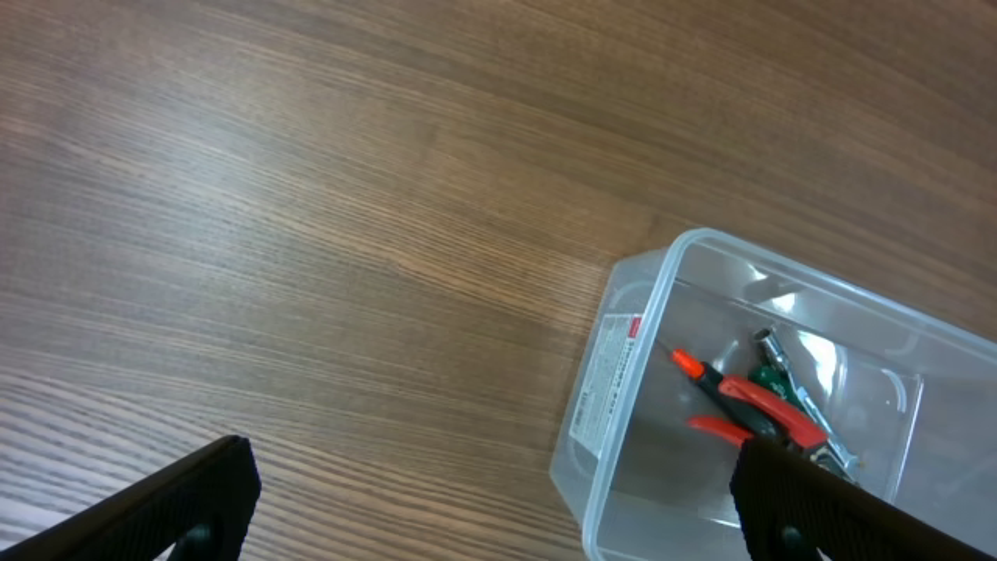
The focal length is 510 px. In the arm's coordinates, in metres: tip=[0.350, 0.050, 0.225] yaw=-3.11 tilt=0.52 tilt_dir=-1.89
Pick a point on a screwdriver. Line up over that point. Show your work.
Screwdriver: pixel (745, 415)
Spot straight below the gripper: (426, 345)
Offset right in the picture: about 0.222 m
Offset up in the picture: about -0.049 m
Picture right, in the arm's axes = (cos(yaw), sin(yaw)) = (cos(-3.11), sin(-3.11)) = (-1.000, -0.032)
Picture up, in the arm's axes = (-sin(yaw), cos(yaw)) = (0.032, -1.000)
Move = offset right * picture right + offset up * picture up = 0.222 * (-1.000, -0.032) + (-0.049) * (0.032, -1.000) = (-0.224, 0.042) m
Goal = tip + move = (0.350, 0.050) + (-0.224, 0.042) = (0.126, 0.092) m
Distance to move = sqrt((-0.224)^2 + 0.042^2) = 0.228 m
Lined up to begin with (within 0.02 m)? 0.228 >= 0.02, so no
